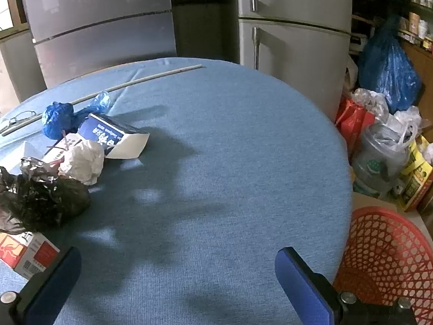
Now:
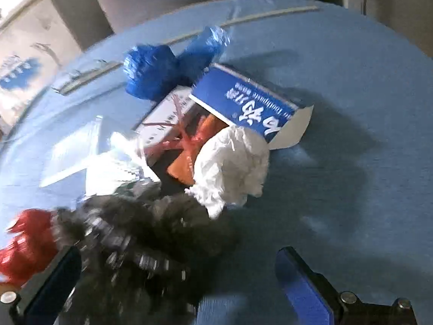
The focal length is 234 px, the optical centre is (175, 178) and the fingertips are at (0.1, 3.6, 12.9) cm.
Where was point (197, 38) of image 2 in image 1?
[95, 99]
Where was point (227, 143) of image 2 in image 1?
[78, 146]
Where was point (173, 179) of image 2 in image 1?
[57, 171]
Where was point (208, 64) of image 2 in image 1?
[88, 115]
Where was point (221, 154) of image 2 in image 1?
[75, 153]
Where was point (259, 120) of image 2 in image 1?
[105, 142]
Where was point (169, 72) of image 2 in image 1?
[71, 122]
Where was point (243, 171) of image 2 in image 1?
[89, 160]
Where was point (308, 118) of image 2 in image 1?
[144, 142]
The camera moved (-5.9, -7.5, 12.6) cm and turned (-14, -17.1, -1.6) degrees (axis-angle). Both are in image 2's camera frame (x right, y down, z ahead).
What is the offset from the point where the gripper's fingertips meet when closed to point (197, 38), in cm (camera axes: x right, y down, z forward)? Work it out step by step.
Match in image 1: (95, 99)
Lens distortion: too large to triangulate
Depth: about 26.1 cm
Right of the camera: about 2.8 cm
Down from the camera: about -17.8 cm
From the fingertips = (right, down, depth) - fingertips = (2.8, -17.8, 26.1) - (0.1, 3.6, 12.9) = (2.7, -21.4, 13.2) cm
Between the fingers? no
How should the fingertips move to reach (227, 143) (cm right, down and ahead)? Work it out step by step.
Match in image 1: (78, 146)
Lens distortion: too large to triangulate
Depth: about 12.2 cm
Right of the camera = (x - centre x) * depth / focal length = (227 - 175) * 12.2 / 234 = 2.7 cm
Down from the camera = (y - centre y) * depth / focal length = (143 - 178) * 12.2 / 234 = -1.8 cm
From the fingertips = (right, down, depth) - fingertips = (2.7, -1.8, 12.2) - (0.1, 3.6, 12.9) = (2.6, -5.4, -0.7) cm
Between the fingers? no
